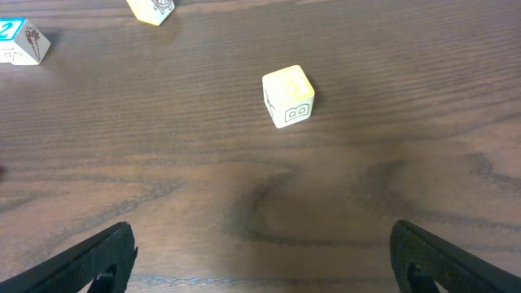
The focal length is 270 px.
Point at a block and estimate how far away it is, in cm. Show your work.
Position in the image: (286, 85)
Opposite edges: (280, 70), (298, 121)
Span in the image = sqrt((298 - 280)^2 + (121 - 70)^2) = 54 px
Actual span: about 4.0 cm
Depth = focal length * actual span / span in the image = 270 * 4.0 / 54 = 20.0 cm
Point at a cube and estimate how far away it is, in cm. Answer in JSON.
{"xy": [155, 11], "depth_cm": 26.0}
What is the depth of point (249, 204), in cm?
18.3
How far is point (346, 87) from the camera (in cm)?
22.0
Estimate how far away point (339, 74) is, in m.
0.226
